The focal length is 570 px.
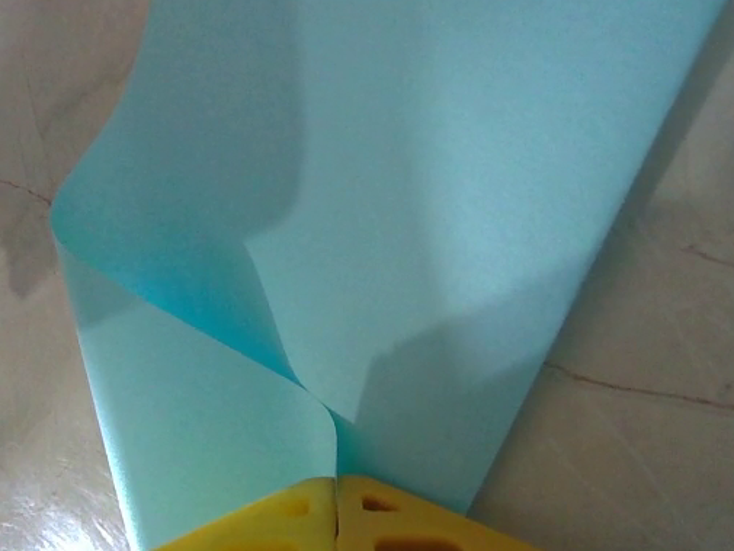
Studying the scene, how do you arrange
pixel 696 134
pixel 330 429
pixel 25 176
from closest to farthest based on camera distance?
pixel 696 134 → pixel 330 429 → pixel 25 176

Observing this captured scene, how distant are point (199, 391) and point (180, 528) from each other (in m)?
0.031

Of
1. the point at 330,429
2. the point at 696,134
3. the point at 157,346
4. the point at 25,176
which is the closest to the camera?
the point at 696,134

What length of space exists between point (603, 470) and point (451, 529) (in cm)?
2.1

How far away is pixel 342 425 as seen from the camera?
0.307ft

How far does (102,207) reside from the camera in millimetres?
125

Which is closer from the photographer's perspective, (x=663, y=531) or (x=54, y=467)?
(x=663, y=531)

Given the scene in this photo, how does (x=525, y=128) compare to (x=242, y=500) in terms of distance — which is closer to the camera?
(x=525, y=128)

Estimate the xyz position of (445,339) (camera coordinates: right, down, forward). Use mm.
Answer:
(11, 9, 84)

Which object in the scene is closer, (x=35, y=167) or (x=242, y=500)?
(x=242, y=500)

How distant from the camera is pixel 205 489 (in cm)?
11.1

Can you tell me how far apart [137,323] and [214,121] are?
0.155 feet

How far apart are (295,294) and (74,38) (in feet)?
0.272

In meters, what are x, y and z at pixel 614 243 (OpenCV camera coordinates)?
(0.030, -0.004, 0.072)

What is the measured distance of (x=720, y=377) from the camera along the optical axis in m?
0.067

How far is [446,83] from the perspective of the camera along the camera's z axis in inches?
3.22

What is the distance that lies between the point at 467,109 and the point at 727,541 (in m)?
0.062

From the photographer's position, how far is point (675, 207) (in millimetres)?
68

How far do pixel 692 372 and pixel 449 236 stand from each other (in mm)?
34

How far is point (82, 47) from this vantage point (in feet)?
0.406

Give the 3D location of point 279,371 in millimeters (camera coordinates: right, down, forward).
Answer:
(-16, 17, 100)

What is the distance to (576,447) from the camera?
0.075 metres

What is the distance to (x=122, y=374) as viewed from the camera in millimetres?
124
